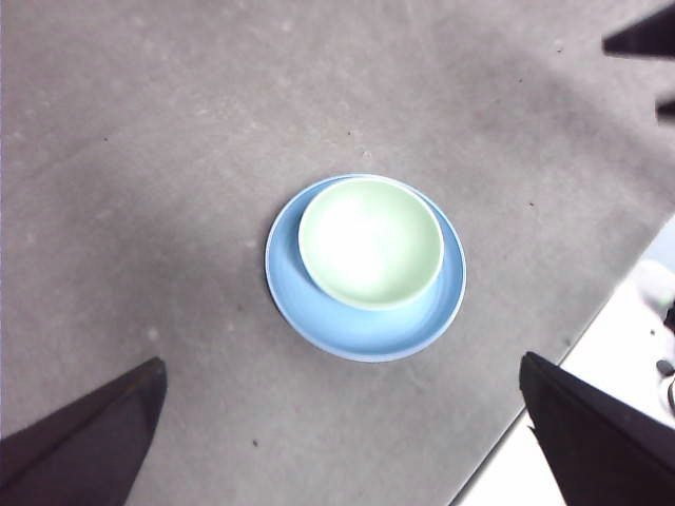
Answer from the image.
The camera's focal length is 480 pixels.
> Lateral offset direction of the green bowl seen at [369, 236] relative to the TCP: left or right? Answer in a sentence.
Aligning the TCP with the green bowl seen at [369, 236] requires a shift to the right.
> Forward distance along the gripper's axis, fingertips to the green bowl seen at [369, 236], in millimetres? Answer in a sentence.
For the fingertips to be even with the green bowl seen at [369, 236], the arm must advance 370 mm.
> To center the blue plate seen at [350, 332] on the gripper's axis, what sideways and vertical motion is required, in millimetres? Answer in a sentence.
The sideways and vertical offset from the gripper's axis to the blue plate seen at [350, 332] is 4 mm to the right and 162 mm down.
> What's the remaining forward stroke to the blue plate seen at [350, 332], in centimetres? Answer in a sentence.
The forward offset of the blue plate seen at [350, 332] from the gripper's fingertips along the gripper's axis is 30.0 cm.
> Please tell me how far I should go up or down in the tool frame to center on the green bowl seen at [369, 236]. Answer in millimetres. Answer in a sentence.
The gripper's vertical error to the green bowl seen at [369, 236], expressed in its own frame, is 88 mm down.
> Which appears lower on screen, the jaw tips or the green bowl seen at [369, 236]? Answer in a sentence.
In the image, the jaw tips appear lower than the green bowl seen at [369, 236].
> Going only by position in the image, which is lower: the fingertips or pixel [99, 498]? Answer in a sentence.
Pixel [99, 498] is lower in the image.
